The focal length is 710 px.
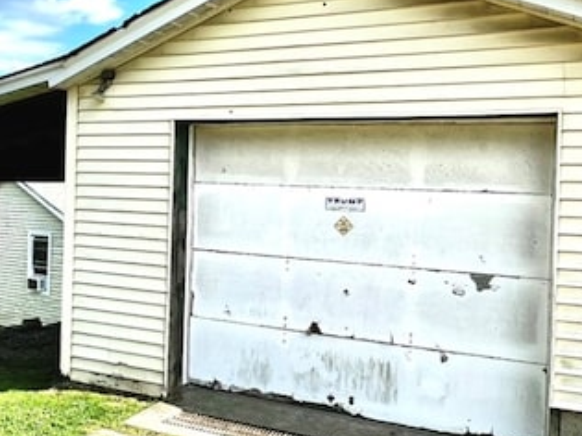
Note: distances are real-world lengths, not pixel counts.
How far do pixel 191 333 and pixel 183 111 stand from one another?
2031mm

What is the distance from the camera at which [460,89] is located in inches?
207

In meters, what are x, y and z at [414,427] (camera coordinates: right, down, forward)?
(0.93, 1.61, 5.73)

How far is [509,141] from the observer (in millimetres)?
5408

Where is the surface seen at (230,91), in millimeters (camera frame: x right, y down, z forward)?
(-527, -1084, 6014)

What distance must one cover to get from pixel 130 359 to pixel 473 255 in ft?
10.2

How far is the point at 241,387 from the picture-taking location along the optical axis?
6389 mm

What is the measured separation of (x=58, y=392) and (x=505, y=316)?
393 cm

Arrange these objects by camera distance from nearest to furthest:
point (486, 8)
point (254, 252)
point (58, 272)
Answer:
point (486, 8), point (254, 252), point (58, 272)

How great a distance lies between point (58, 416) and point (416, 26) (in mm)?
4135

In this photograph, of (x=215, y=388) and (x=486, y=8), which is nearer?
(x=486, y=8)

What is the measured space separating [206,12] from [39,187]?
15.6 meters

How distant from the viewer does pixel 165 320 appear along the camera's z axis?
631 centimetres

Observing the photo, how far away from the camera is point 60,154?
969cm

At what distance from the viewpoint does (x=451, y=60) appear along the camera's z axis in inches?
208

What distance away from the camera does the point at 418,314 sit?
225 inches

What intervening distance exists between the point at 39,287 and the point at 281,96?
16235mm

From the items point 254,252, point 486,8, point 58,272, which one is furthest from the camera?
point 58,272

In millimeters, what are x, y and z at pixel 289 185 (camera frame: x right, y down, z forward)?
(-28, -283, 6134)

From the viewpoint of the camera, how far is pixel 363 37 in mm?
5526

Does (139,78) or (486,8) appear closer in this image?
(486,8)

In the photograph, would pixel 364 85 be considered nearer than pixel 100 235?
Yes

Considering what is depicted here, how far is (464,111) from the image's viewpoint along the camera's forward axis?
5267mm
